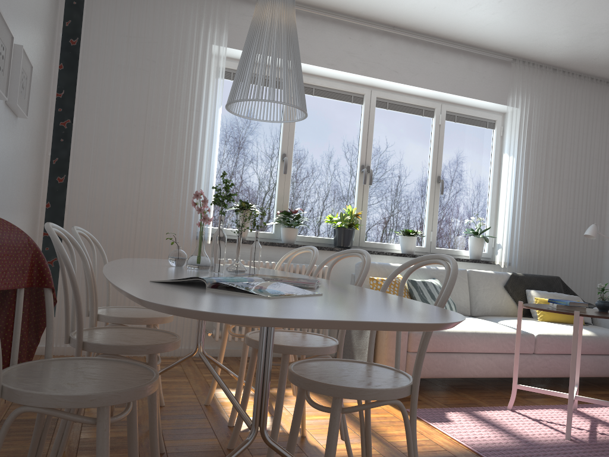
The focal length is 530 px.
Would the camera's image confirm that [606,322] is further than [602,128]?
No

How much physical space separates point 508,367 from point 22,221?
3.30m

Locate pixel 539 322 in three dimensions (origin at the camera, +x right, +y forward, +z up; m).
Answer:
(1.88, 4.23, -0.68)

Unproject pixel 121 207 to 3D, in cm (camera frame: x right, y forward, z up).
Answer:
(-134, 385, 22)

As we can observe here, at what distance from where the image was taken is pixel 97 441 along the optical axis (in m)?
1.27

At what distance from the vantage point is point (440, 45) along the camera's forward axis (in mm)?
4853

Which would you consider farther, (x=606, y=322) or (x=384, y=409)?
(x=606, y=322)

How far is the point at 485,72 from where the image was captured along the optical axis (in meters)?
5.02

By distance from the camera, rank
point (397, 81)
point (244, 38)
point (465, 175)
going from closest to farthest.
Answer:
point (244, 38) < point (397, 81) < point (465, 175)

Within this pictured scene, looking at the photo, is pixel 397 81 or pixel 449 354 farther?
pixel 397 81

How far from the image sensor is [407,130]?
198 inches

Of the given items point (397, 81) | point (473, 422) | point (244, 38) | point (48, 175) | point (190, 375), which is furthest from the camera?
point (397, 81)

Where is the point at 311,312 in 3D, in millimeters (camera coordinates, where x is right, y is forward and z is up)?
(14, 1049, -149)

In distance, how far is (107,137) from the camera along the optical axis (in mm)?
3843

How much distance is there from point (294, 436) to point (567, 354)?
294cm

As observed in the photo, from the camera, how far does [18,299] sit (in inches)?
58.5

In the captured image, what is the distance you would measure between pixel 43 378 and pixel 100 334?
0.66 meters

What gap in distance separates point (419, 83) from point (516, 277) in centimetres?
195

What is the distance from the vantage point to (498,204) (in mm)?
5331

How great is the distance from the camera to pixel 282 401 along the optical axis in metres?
2.05

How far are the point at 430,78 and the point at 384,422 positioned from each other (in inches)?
127

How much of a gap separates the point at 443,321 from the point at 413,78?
13.3 feet

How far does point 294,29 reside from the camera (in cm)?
184
